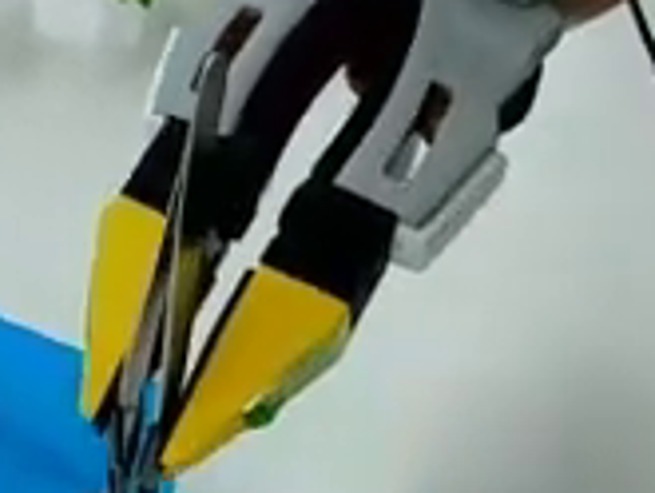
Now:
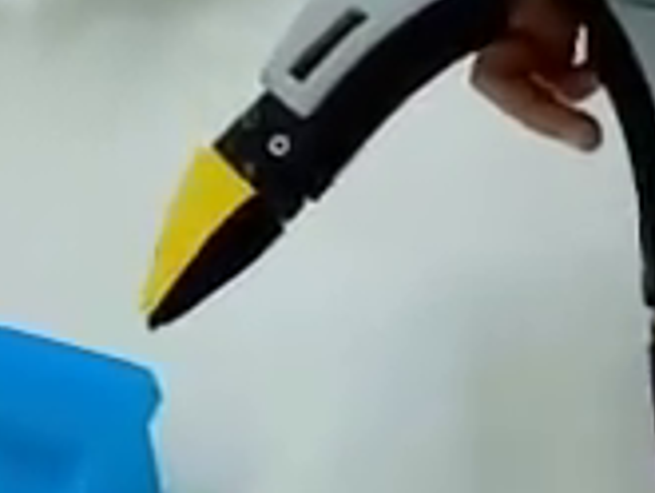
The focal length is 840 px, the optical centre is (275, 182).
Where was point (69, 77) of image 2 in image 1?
[122, 124]
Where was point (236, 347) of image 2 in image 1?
hidden
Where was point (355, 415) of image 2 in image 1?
[365, 476]
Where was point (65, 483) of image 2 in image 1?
out of view
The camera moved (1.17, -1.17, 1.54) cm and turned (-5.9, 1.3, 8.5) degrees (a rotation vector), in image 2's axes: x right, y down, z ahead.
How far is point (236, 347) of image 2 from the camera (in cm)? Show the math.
Match in image 1: hidden, so can't triangulate
Depth by eye ≈ 33.9 cm
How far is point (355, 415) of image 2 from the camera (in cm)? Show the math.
Match in image 1: (365, 476)
Lens distortion: too large to triangulate
Depth by eye ≈ 30.2 cm
